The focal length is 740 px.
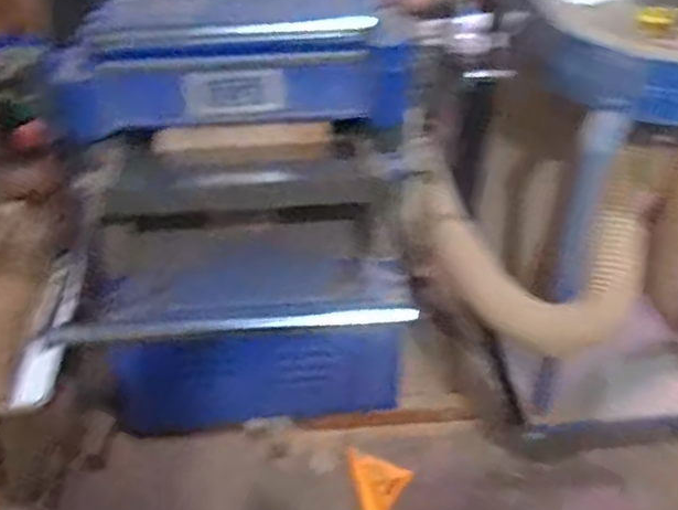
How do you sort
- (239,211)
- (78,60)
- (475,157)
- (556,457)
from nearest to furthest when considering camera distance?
(78,60)
(239,211)
(556,457)
(475,157)

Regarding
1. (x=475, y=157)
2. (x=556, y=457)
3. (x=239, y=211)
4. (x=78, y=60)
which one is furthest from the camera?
(x=475, y=157)

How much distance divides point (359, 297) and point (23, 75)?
87.2cm

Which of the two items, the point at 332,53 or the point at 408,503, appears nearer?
the point at 332,53

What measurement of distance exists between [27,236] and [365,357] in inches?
34.25

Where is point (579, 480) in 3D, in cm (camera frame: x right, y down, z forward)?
(58.7, 55.1, 180.1)

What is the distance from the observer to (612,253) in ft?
5.705

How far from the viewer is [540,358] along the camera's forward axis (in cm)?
187.3

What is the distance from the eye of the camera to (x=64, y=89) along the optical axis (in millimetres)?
1413

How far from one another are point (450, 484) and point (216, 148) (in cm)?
100.5

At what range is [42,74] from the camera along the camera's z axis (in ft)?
4.548

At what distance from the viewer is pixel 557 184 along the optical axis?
1828 mm

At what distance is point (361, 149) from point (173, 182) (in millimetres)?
408

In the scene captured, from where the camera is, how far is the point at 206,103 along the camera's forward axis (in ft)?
4.919

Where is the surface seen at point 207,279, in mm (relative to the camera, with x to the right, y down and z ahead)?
(-305, 58, 1712)

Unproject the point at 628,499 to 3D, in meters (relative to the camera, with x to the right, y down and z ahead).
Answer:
(0.687, 0.579, 1.748)

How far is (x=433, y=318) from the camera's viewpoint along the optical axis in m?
2.029

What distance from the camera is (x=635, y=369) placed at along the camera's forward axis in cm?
178.7

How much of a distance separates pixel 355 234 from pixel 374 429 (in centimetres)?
54.3

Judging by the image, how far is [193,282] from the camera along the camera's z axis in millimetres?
1711

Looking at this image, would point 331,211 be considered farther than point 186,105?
Yes

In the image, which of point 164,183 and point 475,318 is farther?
point 475,318

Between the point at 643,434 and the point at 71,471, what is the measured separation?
1.394 m
